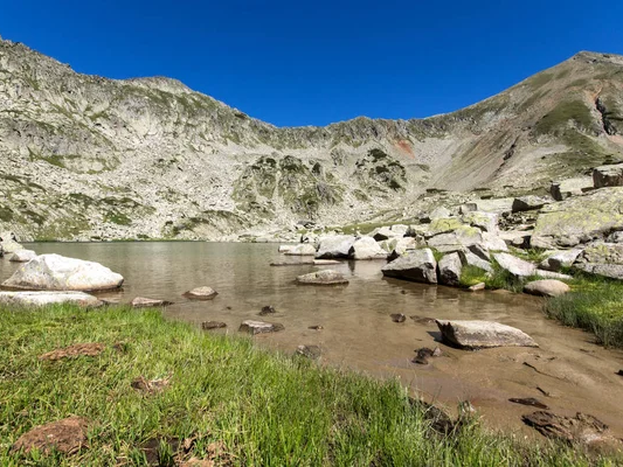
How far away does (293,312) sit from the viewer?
14.1 m

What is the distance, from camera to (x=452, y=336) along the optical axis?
9326 mm

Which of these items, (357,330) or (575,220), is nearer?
(357,330)

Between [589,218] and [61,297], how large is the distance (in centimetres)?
2769

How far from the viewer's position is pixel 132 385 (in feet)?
14.6

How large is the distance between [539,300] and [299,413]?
14.5m

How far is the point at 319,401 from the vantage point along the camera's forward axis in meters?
4.49

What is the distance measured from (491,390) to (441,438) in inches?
138

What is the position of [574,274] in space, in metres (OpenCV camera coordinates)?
(12.13, 1.94, 15.85)

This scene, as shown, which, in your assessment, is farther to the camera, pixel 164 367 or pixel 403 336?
pixel 403 336

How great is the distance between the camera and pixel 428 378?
7.22 m

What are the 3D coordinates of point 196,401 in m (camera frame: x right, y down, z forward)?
(-1.43, 2.08, 4.05)

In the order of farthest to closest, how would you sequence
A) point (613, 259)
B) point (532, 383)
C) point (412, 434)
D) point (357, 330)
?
point (613, 259), point (357, 330), point (532, 383), point (412, 434)

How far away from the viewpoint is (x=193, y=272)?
28.0 meters

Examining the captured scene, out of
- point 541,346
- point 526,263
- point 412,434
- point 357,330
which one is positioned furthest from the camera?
point 526,263

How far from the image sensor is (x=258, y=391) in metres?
4.44

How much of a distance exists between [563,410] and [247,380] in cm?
543

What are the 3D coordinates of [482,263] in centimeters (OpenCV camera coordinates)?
(975, 174, 1944)

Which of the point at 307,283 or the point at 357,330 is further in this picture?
the point at 307,283

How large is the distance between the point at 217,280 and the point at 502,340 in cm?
1853

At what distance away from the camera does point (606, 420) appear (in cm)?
552

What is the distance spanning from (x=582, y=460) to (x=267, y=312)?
37.9 feet

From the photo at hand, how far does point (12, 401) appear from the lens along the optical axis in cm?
369
